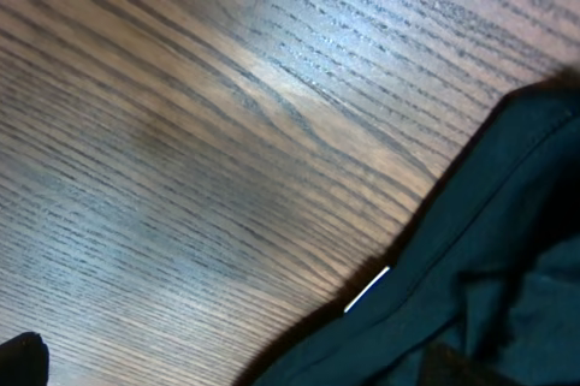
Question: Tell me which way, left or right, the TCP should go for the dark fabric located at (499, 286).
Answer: right

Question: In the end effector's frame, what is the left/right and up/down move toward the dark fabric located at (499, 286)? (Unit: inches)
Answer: right: 4.4 inches, down: 1.0 inches

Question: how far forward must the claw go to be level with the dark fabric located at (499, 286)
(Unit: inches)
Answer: around 2.5 inches

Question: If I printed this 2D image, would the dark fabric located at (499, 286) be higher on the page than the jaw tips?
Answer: yes

